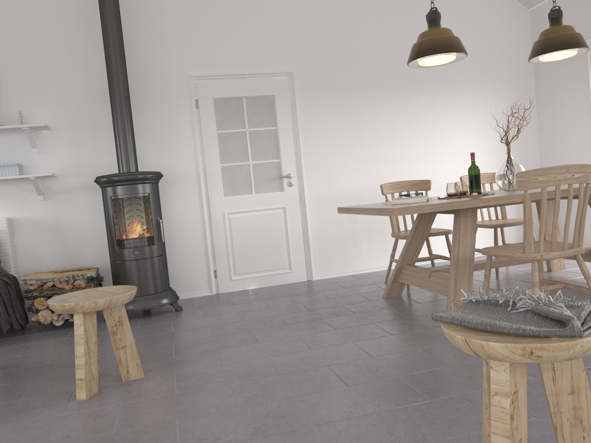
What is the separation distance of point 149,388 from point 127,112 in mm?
2512

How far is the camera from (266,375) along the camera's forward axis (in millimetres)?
2563

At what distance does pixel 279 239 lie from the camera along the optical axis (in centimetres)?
503

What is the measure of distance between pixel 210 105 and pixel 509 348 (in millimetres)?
4057

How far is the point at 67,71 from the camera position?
451cm

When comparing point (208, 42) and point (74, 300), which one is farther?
point (208, 42)

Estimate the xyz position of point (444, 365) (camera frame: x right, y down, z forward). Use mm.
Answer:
(717, 694, 2468)

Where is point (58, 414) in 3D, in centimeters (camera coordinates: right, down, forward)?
(-107, 88, 232)

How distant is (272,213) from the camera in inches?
197

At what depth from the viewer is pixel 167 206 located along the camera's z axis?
4.75 metres

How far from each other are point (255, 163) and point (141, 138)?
1081mm

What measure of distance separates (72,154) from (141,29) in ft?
4.22

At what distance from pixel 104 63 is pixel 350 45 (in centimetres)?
236

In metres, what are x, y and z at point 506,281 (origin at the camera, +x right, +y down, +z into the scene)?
(1.72, 0.49, 4.18)

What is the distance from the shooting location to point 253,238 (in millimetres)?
4965

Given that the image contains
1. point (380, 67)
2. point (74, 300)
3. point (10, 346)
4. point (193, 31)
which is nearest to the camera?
point (74, 300)

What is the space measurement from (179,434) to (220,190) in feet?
10.1

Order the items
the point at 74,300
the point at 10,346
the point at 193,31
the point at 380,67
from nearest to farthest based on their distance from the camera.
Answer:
the point at 74,300
the point at 10,346
the point at 193,31
the point at 380,67

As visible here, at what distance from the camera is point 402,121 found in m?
5.30

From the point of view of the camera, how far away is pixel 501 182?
3.67 meters

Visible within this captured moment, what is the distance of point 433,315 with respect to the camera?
1.53 m

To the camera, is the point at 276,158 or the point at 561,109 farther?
the point at 561,109
